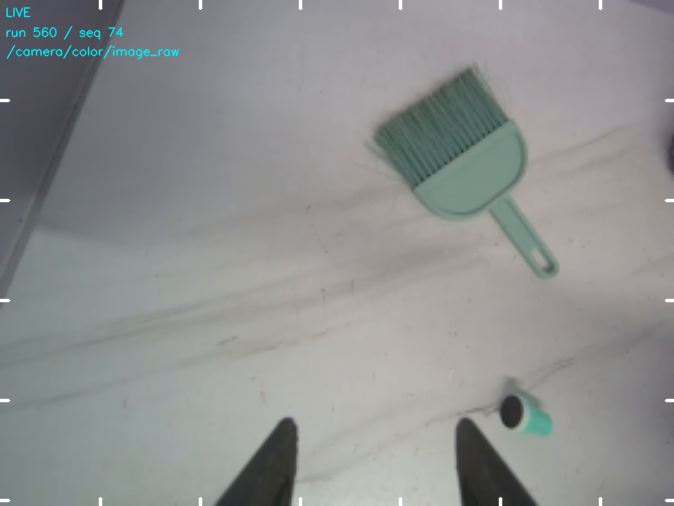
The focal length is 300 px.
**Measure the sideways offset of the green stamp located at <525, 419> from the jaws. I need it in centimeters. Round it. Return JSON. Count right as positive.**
{"right_cm": 11}

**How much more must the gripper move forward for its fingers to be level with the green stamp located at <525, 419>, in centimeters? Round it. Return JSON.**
{"value_cm": 9}

